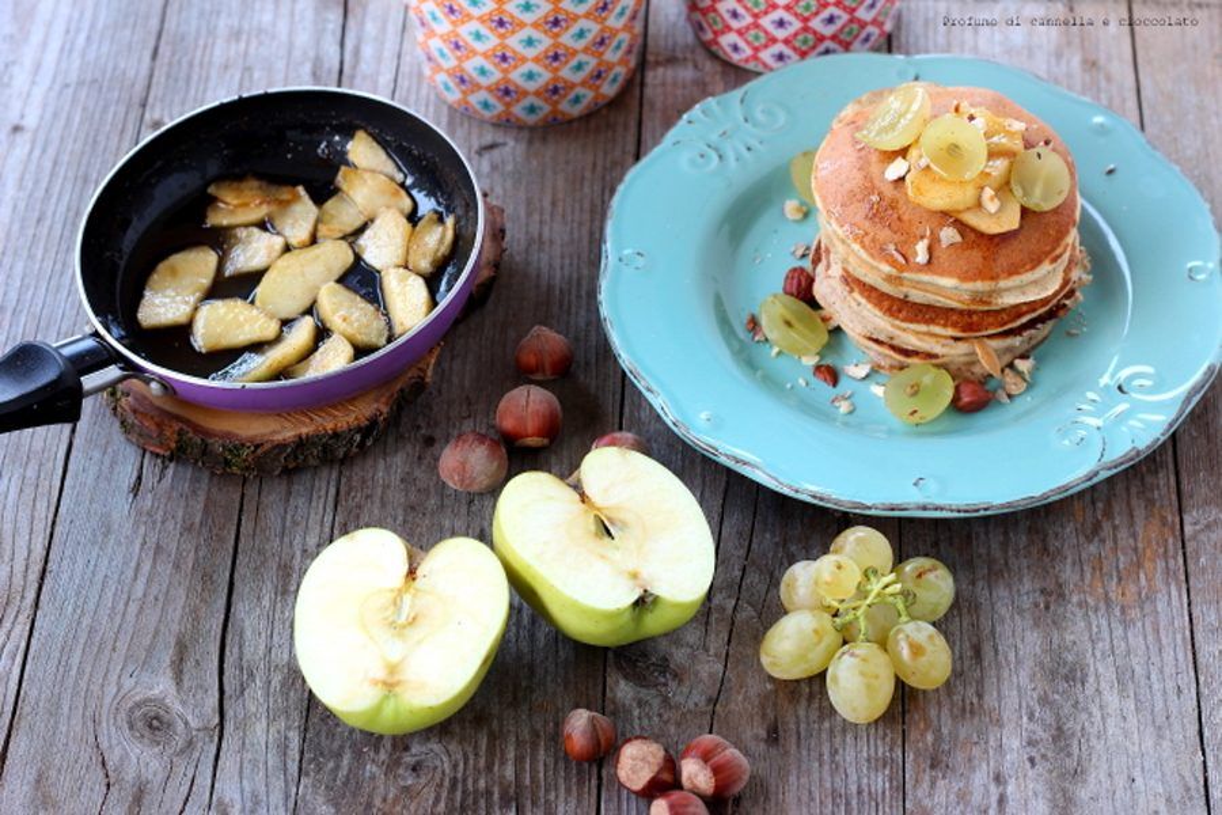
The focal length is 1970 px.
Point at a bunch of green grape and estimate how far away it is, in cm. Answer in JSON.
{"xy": [861, 624], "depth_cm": 64.6}
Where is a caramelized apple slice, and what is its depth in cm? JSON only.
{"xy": [302, 277], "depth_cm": 73.1}
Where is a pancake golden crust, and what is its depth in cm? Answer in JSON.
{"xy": [909, 222], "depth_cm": 68.9}
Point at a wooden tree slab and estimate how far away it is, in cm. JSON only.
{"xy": [291, 427], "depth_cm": 71.3}
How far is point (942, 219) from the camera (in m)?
0.687
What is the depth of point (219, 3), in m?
0.887
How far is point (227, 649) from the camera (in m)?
0.677
